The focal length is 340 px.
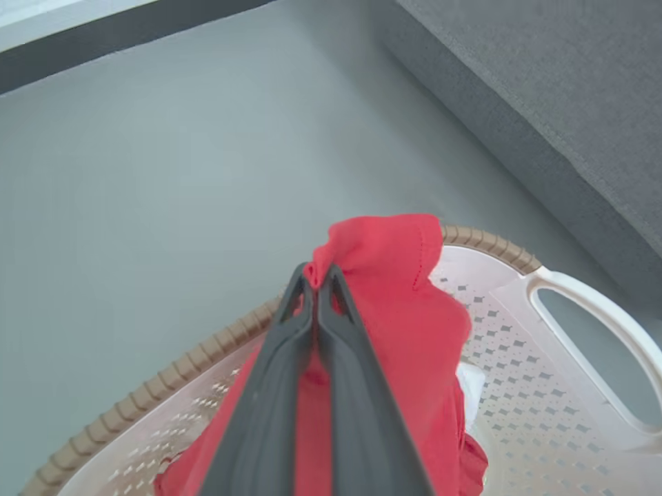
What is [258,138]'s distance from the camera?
1.281ft

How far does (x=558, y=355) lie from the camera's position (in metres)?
0.205

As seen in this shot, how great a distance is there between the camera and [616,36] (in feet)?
0.742

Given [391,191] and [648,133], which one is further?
[391,191]

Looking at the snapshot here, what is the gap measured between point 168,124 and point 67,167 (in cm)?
11.3

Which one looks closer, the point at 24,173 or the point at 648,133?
the point at 648,133

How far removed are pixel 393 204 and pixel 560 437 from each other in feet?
0.843

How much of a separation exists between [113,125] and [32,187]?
0.339 feet

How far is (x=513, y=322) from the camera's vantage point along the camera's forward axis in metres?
0.220

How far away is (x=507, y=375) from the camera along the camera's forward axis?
24.1 centimetres

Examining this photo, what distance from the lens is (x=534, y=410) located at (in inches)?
9.15

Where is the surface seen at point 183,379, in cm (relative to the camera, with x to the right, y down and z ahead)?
(-6.4, 5.8, 14.0)

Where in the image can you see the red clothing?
[402,309]

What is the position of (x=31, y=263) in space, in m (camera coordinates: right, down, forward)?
(-0.273, 0.014, 0.283)

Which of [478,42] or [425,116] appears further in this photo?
[425,116]

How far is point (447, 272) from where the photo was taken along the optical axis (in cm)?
22.5

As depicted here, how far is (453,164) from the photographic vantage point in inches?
16.51

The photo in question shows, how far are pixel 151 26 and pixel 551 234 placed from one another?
52.3 cm
